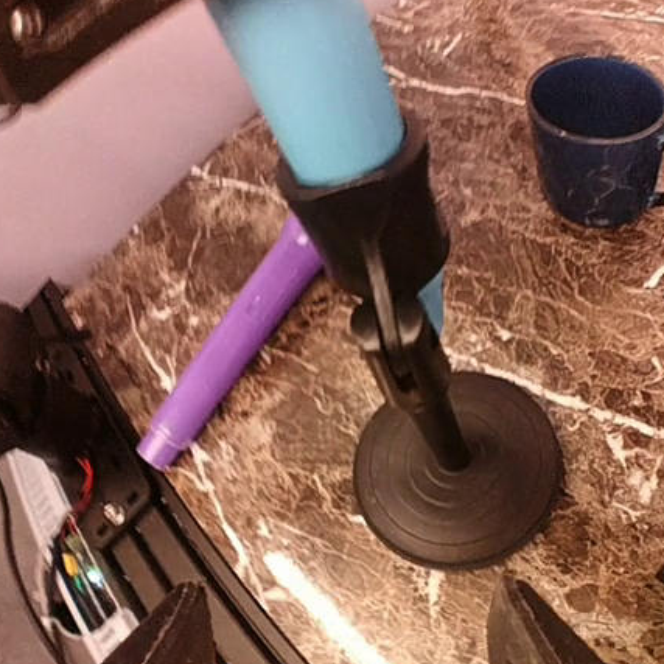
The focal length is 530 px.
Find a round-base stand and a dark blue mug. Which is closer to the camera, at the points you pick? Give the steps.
Round-base stand: pixel (465, 518), depth ~ 25.6 cm
Dark blue mug: pixel (601, 195), depth ~ 28.9 cm
Compare the depths: 25.6 < 28.9
Answer: round-base stand
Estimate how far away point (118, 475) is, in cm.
35.1
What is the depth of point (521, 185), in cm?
36.1
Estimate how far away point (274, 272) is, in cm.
35.5
